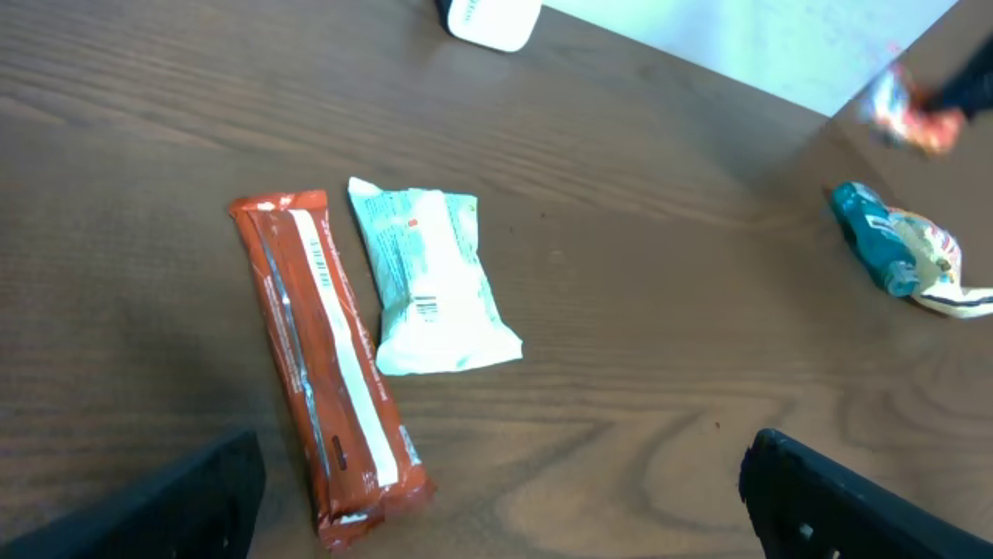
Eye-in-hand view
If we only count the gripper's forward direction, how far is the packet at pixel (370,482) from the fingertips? 8.0 centimeters
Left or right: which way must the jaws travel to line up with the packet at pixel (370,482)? Left
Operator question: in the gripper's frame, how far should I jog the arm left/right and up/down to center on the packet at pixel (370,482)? 5.3 centimeters left and 9.5 centimeters down
